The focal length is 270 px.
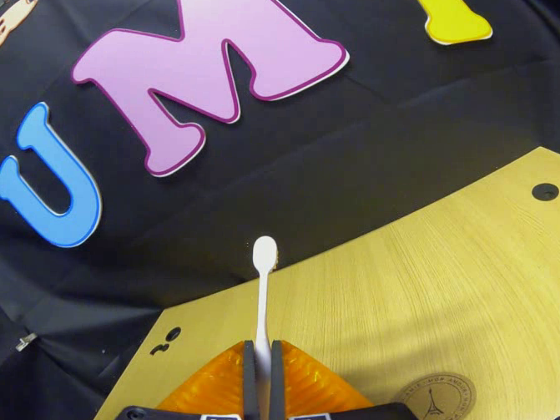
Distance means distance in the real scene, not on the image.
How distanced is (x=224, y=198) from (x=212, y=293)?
0.317 metres

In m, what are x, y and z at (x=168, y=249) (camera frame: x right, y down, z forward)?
(-0.233, 0.092, 0.524)

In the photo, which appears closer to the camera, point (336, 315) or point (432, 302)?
point (432, 302)

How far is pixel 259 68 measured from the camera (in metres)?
0.334

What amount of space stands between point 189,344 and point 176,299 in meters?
0.167

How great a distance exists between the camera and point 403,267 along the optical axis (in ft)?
1.231

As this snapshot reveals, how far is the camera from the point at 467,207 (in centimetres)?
38.7

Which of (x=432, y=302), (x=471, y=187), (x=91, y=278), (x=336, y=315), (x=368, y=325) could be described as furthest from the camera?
(x=91, y=278)

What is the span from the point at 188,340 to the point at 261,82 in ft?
1.928

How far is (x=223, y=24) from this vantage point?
29.1cm

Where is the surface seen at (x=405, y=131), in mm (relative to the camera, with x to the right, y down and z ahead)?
(204, -145, 386)

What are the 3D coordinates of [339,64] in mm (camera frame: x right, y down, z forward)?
(91, -238, 331)

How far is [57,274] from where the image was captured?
0.547 metres

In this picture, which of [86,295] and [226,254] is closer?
[226,254]

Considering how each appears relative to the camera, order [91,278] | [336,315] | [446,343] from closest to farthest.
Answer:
[446,343]
[336,315]
[91,278]

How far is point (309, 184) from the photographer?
443 mm

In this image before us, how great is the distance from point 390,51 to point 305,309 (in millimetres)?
484

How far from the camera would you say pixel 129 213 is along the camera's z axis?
0.467 m

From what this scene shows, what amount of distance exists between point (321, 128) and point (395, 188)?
0.177 metres

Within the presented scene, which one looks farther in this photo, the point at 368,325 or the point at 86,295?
the point at 86,295

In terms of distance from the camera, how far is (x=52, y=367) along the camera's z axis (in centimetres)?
59.7

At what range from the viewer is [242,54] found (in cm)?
31.8

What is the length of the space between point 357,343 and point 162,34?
0.559m
